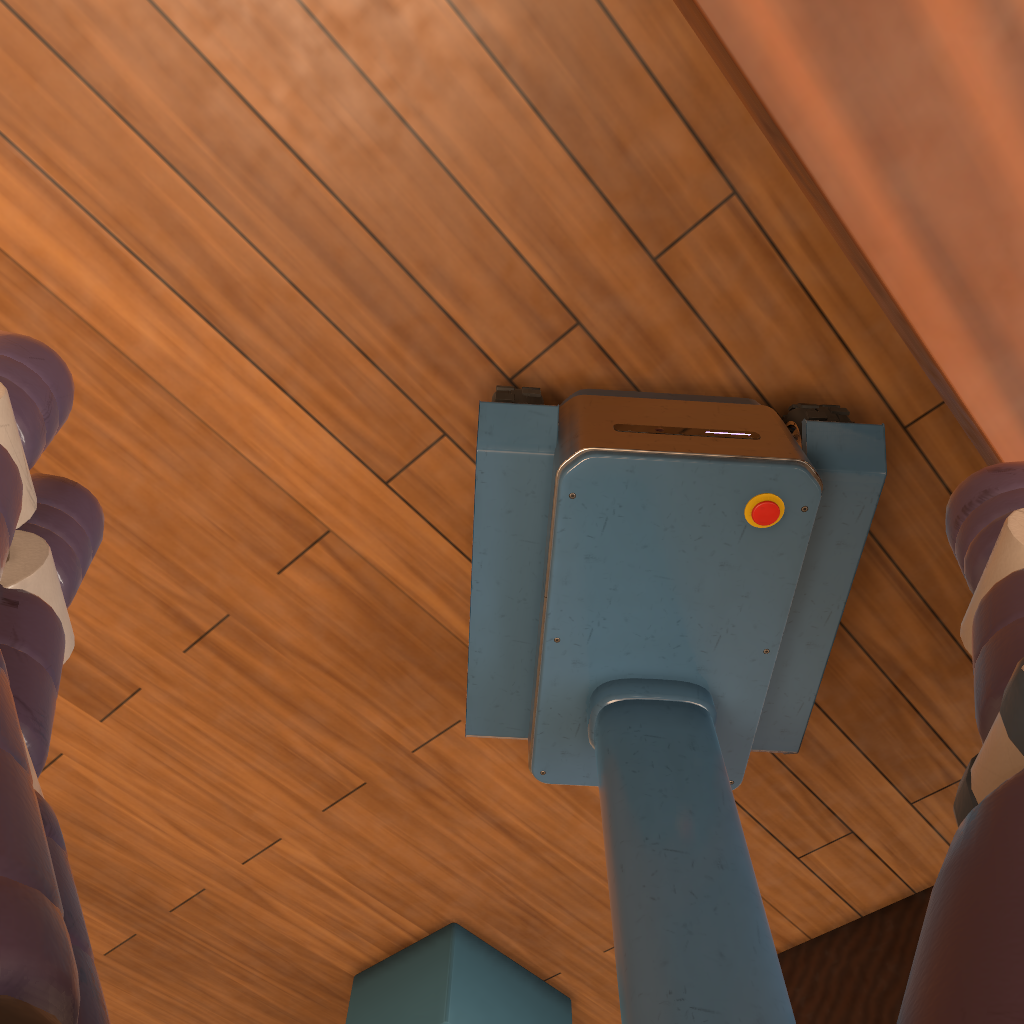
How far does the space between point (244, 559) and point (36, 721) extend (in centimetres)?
133.6

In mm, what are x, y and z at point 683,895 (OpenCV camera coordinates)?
(177, 396, 854)

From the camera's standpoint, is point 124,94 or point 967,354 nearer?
point 967,354

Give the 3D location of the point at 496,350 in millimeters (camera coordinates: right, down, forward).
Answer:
(-22, -230, 1177)

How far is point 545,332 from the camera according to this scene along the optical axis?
1.162 m

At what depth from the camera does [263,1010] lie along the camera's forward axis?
2.075 metres

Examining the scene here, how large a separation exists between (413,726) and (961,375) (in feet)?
4.299

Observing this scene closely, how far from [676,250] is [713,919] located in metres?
0.805

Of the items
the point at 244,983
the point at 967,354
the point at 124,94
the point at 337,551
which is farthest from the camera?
the point at 244,983

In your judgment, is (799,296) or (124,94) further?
(799,296)

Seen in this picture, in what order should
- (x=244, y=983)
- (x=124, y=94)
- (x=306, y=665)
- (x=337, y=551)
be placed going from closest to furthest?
1. (x=124, y=94)
2. (x=337, y=551)
3. (x=306, y=665)
4. (x=244, y=983)

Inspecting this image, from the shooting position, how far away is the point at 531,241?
1.099 m

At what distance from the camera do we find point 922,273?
1.254ft

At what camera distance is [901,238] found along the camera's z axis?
374mm

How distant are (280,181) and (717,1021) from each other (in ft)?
3.468

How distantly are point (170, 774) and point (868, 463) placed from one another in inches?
55.08

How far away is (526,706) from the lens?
1251 millimetres

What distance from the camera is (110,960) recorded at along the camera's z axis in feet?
6.470

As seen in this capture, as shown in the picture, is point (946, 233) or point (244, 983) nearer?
point (946, 233)

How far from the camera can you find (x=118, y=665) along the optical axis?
4.898 feet

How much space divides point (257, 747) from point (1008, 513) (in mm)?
1647

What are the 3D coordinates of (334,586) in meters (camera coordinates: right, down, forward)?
(-0.299, 0.126, 1.395)

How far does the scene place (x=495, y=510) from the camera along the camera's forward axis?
1082 mm
